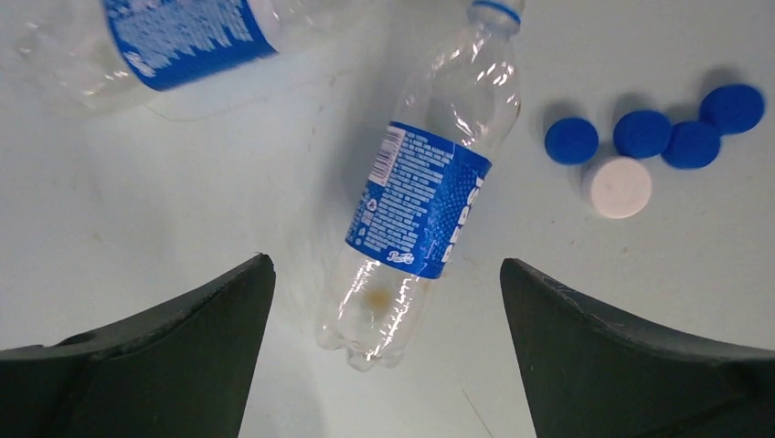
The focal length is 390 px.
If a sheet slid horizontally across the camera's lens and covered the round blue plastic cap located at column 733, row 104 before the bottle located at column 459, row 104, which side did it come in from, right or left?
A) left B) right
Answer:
B)
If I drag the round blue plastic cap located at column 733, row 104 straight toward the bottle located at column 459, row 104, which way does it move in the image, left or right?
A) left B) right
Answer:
A)
